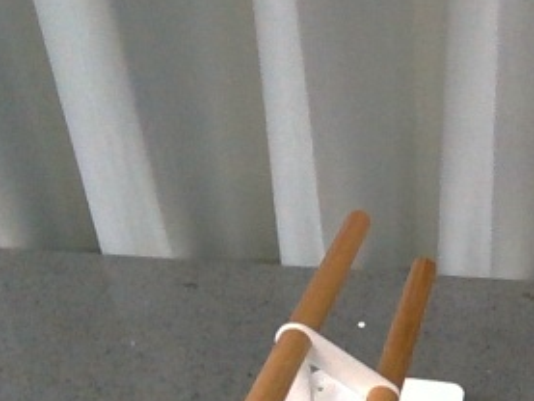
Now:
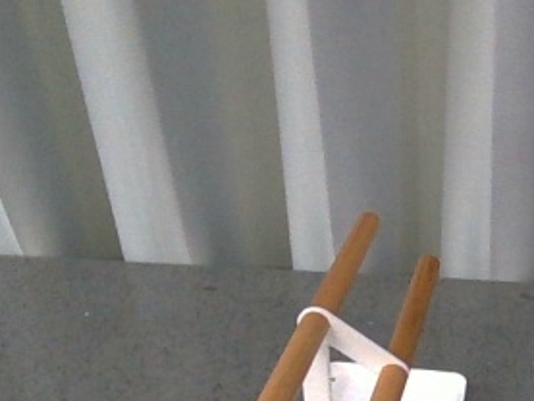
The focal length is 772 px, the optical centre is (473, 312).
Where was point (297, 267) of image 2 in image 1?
[285, 261]
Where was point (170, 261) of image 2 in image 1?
[149, 254]
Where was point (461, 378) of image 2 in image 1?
[458, 389]
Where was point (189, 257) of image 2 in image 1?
[170, 250]
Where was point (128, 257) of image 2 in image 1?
[104, 249]
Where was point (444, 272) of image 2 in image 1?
[441, 270]
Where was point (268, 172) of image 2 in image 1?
[254, 161]
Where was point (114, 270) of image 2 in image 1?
[89, 264]
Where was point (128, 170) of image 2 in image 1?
[102, 158]
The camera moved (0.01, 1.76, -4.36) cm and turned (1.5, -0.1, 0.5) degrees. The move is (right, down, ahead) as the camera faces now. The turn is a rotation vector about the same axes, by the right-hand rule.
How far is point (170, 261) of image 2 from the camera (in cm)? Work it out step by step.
In image 1: (149, 254)
Lens distortion: small
Without the rotation = (149, 254) rotated by (-1.5, 0.1, -0.5) degrees = (151, 277)
Shift in x = 151 - 170 = -19 px
Pixels from centre = 151 - 473 = -322 px
Depth = (focal length * move right - pixels from centre * move ahead) / shift = (772 * 0.01 - (-322) * (-4.36)) / (-19) = (7.72 - 1403.92) / (-19) = -1396.2 / (-19) = 73.5 cm
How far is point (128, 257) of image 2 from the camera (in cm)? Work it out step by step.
In image 1: (104, 249)
Lens distortion: small
Without the rotation = (104, 249) rotated by (-1.5, 0.1, -0.5) degrees = (106, 273)
Shift in x = 106 - 128 = -22 px
Pixels from centre = 106 - 473 = -367 px
Depth = (focal length * move right - pixels from centre * move ahead) / shift = (772 * 0.01 - (-367) * (-4.36)) / (-22) = (7.72 - 1600.12) / (-22) = -1592.4 / (-22) = 72.4 cm
